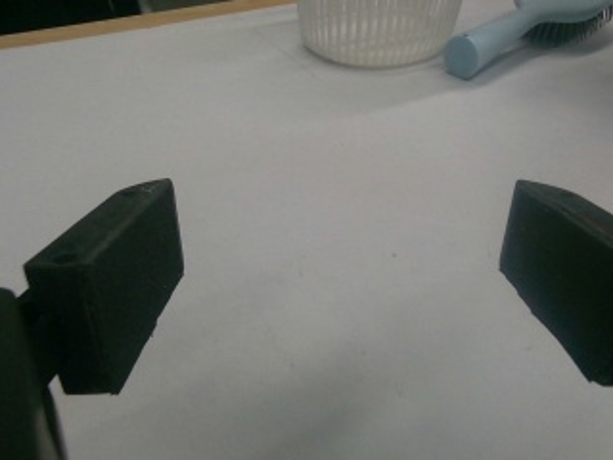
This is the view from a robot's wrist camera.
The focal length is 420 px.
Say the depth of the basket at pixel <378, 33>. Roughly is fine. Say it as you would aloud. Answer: Two hundred ninety-one millimetres.
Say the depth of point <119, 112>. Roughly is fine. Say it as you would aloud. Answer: Two hundred sixty-eight millimetres.
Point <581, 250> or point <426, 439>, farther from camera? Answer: Point <426, 439>.
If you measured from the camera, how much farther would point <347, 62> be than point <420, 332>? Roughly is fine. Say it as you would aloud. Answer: One hundred fifty-five millimetres.
